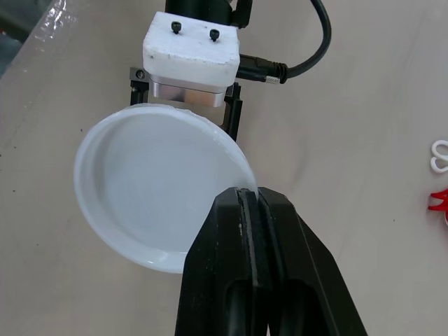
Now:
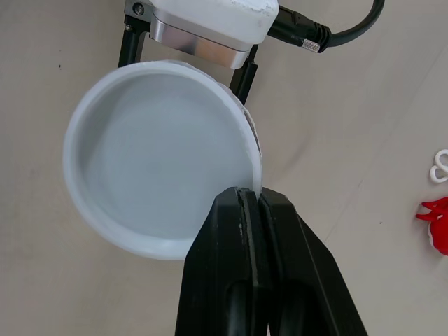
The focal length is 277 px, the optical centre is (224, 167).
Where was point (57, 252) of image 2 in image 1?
[96, 291]
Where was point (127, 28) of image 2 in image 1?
[133, 90]
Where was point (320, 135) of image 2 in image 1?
[315, 147]
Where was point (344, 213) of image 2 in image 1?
[355, 216]
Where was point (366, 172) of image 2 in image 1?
[367, 174]
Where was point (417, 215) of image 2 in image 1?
[430, 207]
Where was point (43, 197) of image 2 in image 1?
[79, 242]
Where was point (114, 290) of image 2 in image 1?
[151, 321]
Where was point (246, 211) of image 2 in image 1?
on the gripper
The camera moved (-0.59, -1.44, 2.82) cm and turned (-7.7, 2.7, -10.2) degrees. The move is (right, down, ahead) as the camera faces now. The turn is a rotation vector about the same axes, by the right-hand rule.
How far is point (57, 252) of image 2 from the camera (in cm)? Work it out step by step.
In image 1: (96, 291)
Lens distortion: small
Without the rotation = (96, 291) rotated by (7.7, -2.7, 10.2) degrees = (69, 226)
Parallax in y = 226 - 252 = -26 px
Pixels from centre = 226 - 167 = 59 px
Depth = (focal length × move down - pixels from centre × move ahead) / parallax = (277 × (-1.44) - 59 × 2.82) / (-26) = (-398.88 - 166.38) / (-26) = -565.26 / (-26) = 21.7 cm
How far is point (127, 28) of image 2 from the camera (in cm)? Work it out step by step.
In image 1: (133, 90)
Lens distortion: small
Without the rotation = (133, 90) rotated by (7.7, -2.7, 10.2) degrees = (133, 29)
Parallax in x = 133 - 127 = 6 px, too small to triangulate
Depth by eye ≈ 14.7 cm
